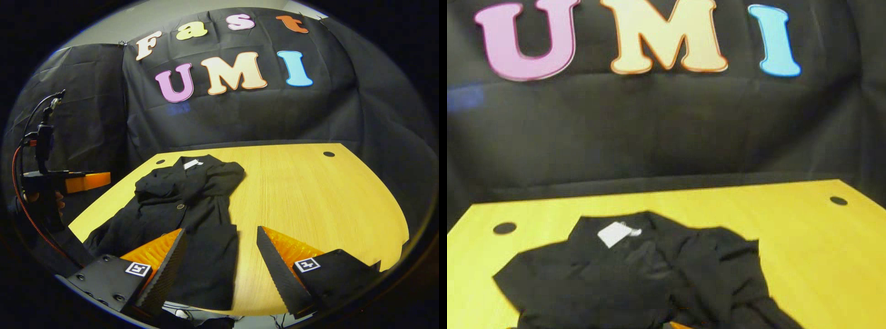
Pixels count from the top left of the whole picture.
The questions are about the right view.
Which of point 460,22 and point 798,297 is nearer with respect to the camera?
point 798,297

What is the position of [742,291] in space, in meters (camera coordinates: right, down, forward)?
(0.107, 0.175, 0.330)

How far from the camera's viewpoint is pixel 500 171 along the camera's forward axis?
78.0 centimetres

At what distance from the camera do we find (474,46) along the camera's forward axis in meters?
0.647

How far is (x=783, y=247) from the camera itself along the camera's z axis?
486 millimetres

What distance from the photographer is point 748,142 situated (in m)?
0.926

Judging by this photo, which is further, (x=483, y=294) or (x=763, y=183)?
(x=763, y=183)

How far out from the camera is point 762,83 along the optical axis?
86.0 cm

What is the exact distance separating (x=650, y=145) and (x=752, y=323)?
2.156 feet

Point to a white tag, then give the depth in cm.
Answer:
(619, 233), 50.4 cm

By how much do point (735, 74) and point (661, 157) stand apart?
1.232ft

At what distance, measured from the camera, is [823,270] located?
0.413 meters

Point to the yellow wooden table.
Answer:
(849,254)

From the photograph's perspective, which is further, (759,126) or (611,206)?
(759,126)

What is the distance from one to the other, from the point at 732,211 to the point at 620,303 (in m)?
0.390

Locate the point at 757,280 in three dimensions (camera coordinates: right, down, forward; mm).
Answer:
(133, 168, 351)

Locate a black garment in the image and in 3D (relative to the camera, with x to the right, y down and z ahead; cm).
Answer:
[621, 300], at (-4.5, 17.9, 30.0)

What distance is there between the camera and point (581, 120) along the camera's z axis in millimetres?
790

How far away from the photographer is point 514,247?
0.440 m

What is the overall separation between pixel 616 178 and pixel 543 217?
0.333 metres
